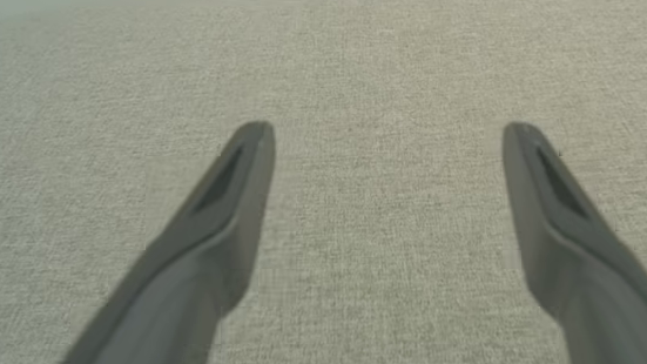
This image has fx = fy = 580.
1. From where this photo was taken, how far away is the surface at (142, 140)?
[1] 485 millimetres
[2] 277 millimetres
2
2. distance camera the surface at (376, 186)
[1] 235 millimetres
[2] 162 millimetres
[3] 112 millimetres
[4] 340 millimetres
1
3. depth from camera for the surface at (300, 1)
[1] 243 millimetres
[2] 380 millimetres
2
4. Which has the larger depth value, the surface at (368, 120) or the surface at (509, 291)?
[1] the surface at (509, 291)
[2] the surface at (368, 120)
2
